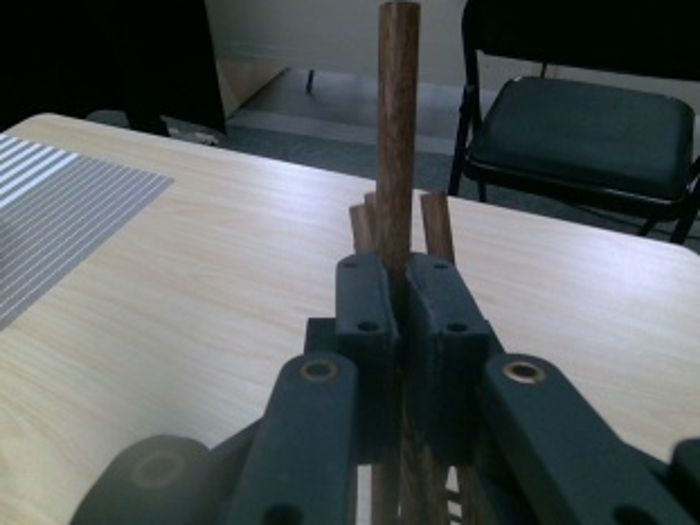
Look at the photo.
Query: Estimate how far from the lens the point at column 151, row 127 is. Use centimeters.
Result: approximately 170.6 cm
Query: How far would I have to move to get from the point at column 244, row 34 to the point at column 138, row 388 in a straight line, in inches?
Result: approximately 65.3 in
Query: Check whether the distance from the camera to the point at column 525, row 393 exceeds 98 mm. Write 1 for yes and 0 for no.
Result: 0
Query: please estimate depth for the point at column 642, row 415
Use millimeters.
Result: approximately 299 mm
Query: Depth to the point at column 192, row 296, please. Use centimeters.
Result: approximately 39.7 cm
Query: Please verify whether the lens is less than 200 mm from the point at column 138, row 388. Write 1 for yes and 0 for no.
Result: 0
